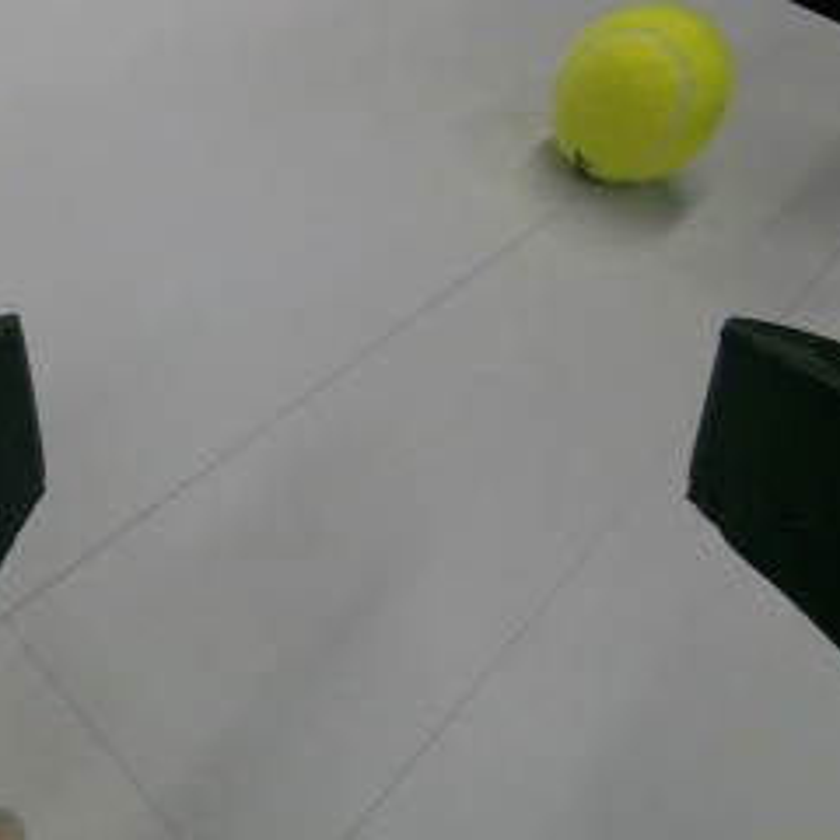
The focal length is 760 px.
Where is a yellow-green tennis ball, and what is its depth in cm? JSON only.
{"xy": [645, 64], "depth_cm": 27.6}
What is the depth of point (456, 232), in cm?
29.3
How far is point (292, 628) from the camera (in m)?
0.191
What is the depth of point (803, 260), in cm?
31.4
